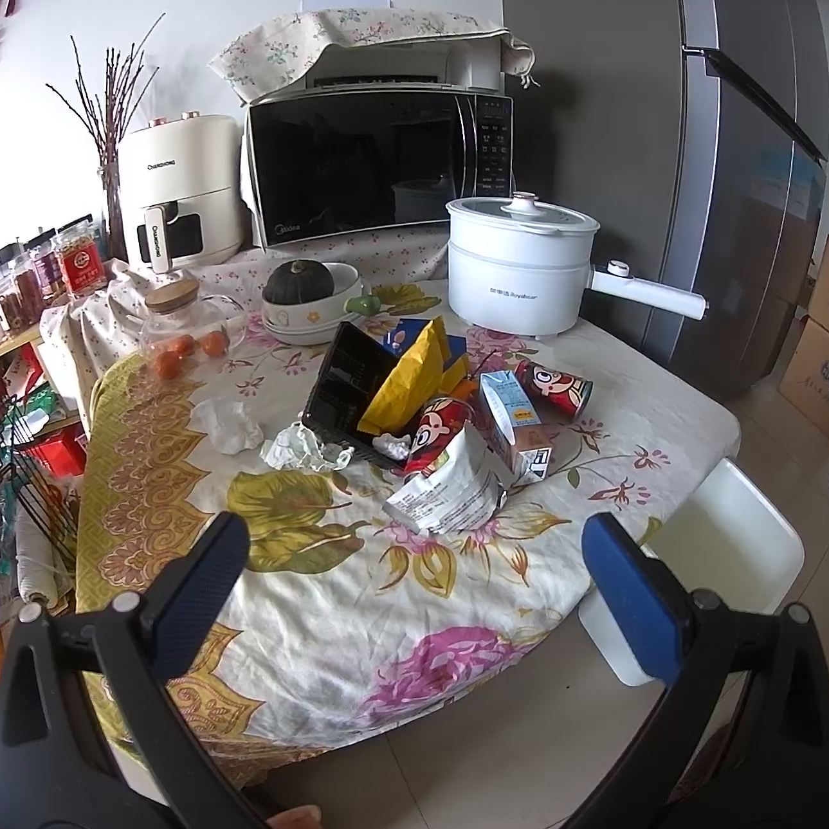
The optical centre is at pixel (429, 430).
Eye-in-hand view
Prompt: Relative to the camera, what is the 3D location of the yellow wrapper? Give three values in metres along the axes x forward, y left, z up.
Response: [0.357, 0.001, 0.029]

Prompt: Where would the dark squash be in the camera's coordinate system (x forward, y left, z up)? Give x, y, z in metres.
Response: [0.509, 0.158, 0.168]

